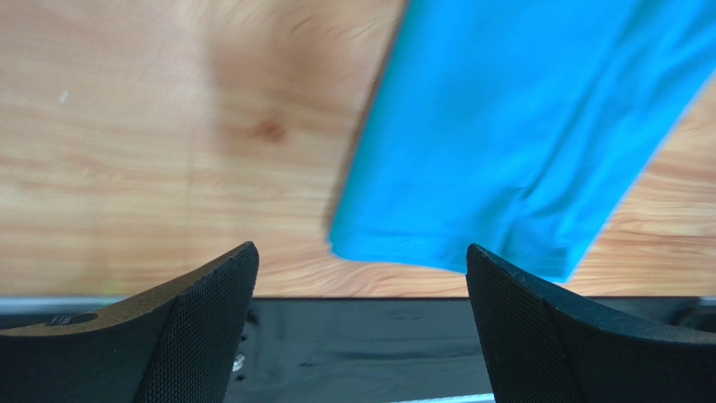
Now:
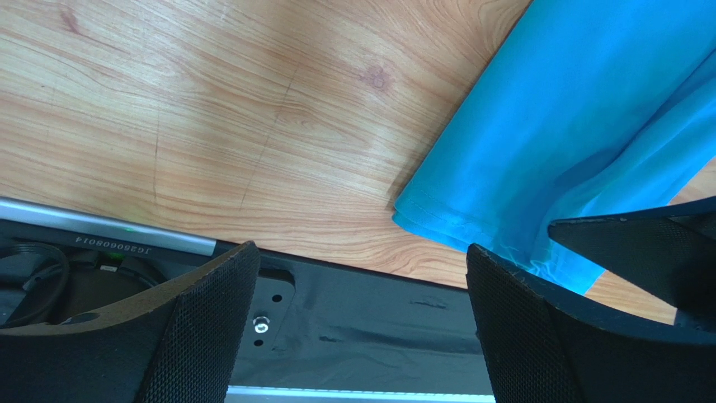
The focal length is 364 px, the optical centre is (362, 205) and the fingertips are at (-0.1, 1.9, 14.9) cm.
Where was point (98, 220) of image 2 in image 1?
[68, 299]
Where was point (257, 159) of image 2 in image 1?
[186, 224]
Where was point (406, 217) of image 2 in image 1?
[345, 245]
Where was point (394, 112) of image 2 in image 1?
[297, 156]
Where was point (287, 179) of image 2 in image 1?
[219, 235]
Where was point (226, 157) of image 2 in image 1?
[158, 227]
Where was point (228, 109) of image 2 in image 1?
[144, 189]
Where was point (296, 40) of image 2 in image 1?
[179, 119]
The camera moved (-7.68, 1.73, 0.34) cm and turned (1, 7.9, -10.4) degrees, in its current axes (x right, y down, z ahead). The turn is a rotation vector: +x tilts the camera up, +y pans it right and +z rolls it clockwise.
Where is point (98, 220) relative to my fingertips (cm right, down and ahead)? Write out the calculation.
Match in image 1: (68, 299)
Lens distortion: small
With the camera's turn undone = (68, 299) rotated by (-1, -7.9, 10.4) degrees = (-43, 252)
Parallax in x = -43 - 98 = -141 px
Pixels from centre = -43 - 362 = -405 px
Depth = (focal length * move right - pixels from centre * move ahead) / parallax = (364 * (-7.68) - (-405) * 0.34) / (-141) = (-2795.52 - (-137.7)) / (-141) = -2657.82 / (-141) = 18.8 cm
Right of the camera: about -13.8 cm
Down from the camera: about 0.8 cm
From the fingertips = (right, down, depth) - fingertips = (-13.8, 0.8, 18.8) - (-0.1, 1.9, 14.9) = (-13.7, -1.1, 3.9) cm
Would the fingertips close on that exact spot? no
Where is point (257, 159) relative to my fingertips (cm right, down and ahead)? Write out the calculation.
Match in image 1: (186, 224)
Lens distortion: small
With the camera's turn undone = (186, 224) rotated by (-1, -7.9, 10.4) degrees = (118, 193)
Parallax in x = 118 - 257 = -139 px
Pixels from centre = 118 - 362 = -244 px
Depth = (focal length * move right - pixels from centre * move ahead) / parallax = (364 * (-7.68) - (-244) * 0.34) / (-139) = (-2795.52 - (-82.96)) / (-139) = -2712.56 / (-139) = 19.5 cm
Right of the camera = (x - centre x) * depth / focal length = (257 - 362) * 19.5 / 364 = -5.6 cm
Down from the camera = (y - centre y) * depth / focal length = (159 - 205) * 19.5 / 364 = -2.5 cm
From the fingertips = (right, down, depth) - fingertips = (-5.6, -2.5, 19.5) - (-0.1, 1.9, 14.9) = (-5.5, -4.4, 4.6) cm
Would the fingertips close on that exact spot? no
